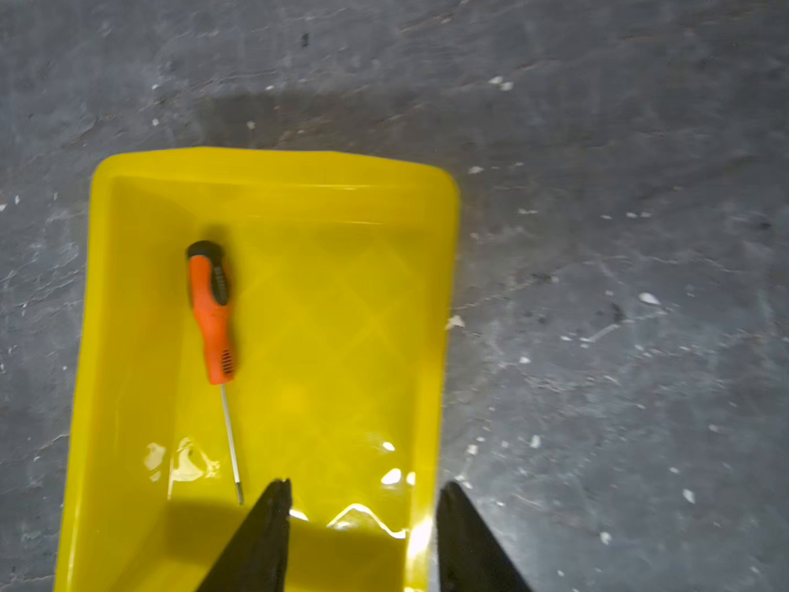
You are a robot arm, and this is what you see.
If you want to line up with the screwdriver, is it a left or a right move? Tell me briefly. The answer is left.
Would moving the gripper 7 centimeters in its pointing direction leave it still before the screwdriver? Yes
